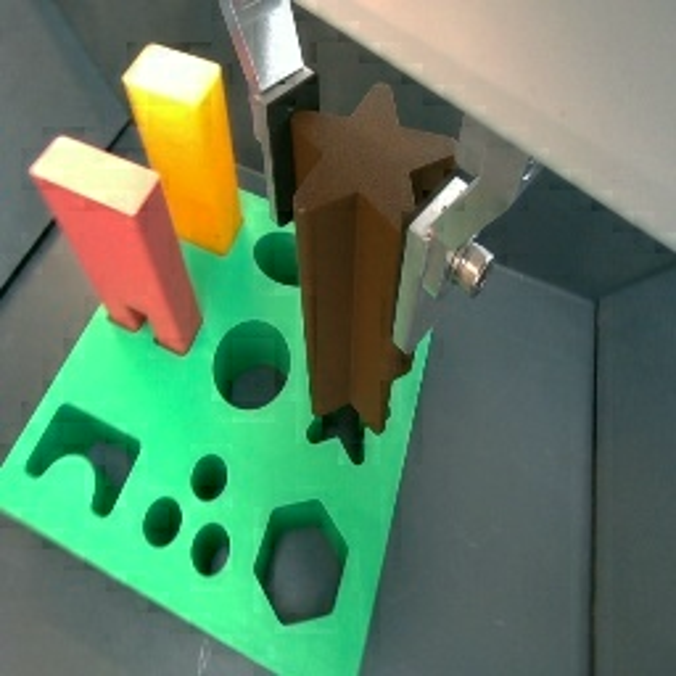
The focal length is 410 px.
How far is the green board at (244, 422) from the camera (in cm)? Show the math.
Real size ≈ 22.6 cm
Edge pixels: (88, 329), (391, 511)
Size in pixels = √((391 − 88)² + (511 − 329)²) = 353 px
Depth = focal length × real size ÷ size in pixels = 410 × 22.6 ÷ 353 = 26.2 cm
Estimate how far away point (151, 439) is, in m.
0.258
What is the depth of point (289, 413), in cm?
26.8
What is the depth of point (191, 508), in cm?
24.2
